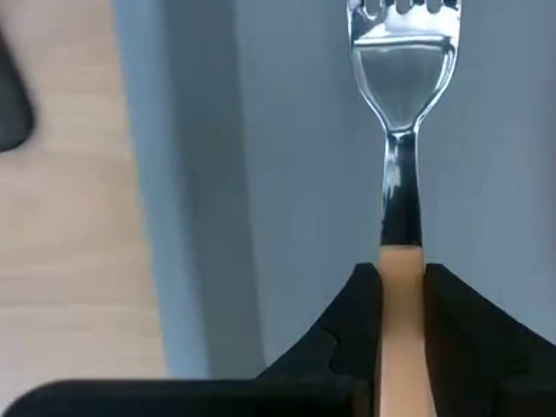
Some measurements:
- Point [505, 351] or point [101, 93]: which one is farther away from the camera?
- Point [101, 93].
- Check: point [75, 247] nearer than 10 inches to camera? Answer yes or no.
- Yes.
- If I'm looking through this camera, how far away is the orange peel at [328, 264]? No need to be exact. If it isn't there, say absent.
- absent
